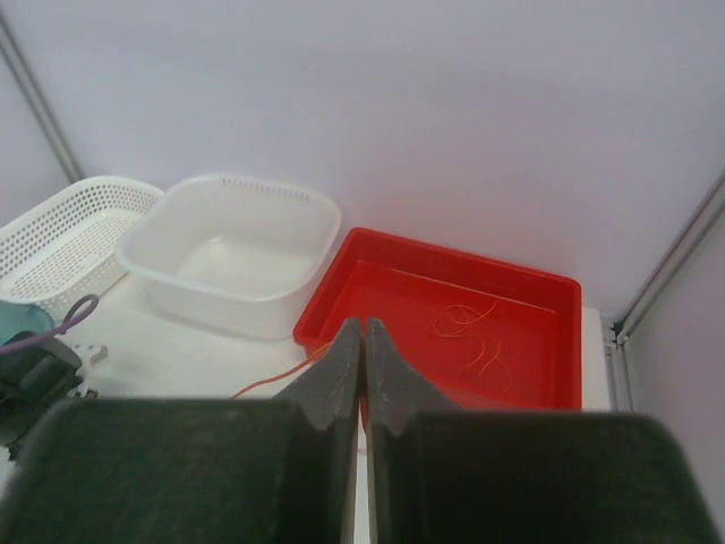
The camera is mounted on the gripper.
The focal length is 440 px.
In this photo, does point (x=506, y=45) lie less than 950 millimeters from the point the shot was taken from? Yes.
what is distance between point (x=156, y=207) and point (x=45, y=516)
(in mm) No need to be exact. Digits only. 870
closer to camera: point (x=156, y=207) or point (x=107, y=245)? point (x=156, y=207)
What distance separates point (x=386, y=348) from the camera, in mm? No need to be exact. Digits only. 110
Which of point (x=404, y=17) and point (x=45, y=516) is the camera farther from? point (x=404, y=17)
